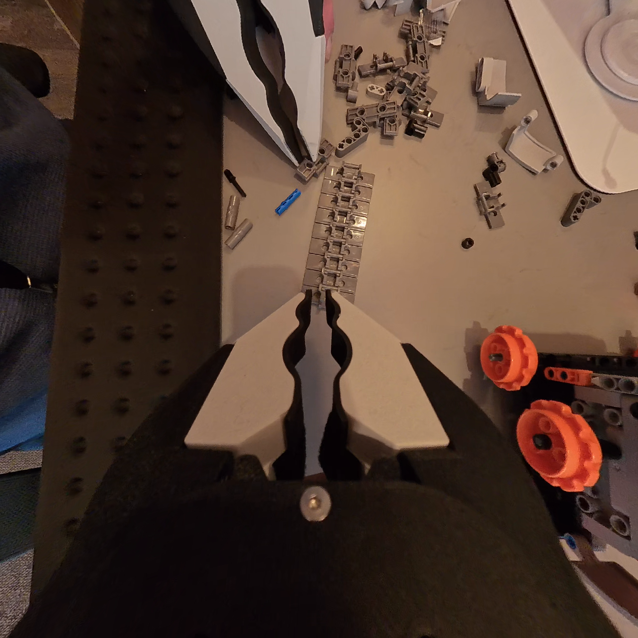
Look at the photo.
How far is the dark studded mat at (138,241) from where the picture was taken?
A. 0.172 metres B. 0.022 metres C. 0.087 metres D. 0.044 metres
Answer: A. 0.172 metres
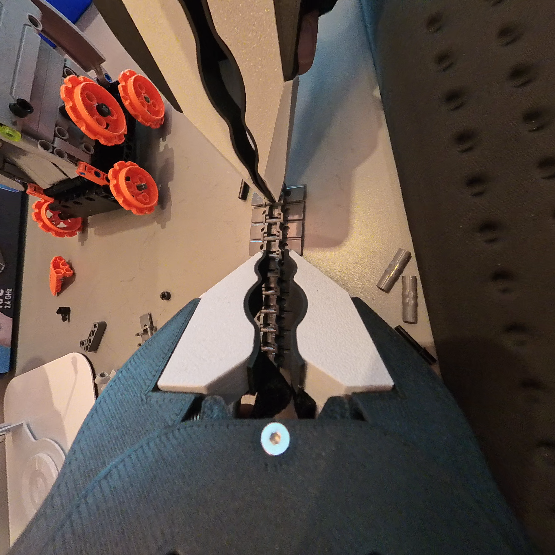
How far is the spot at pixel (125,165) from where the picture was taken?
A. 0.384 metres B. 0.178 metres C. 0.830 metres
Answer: B. 0.178 metres
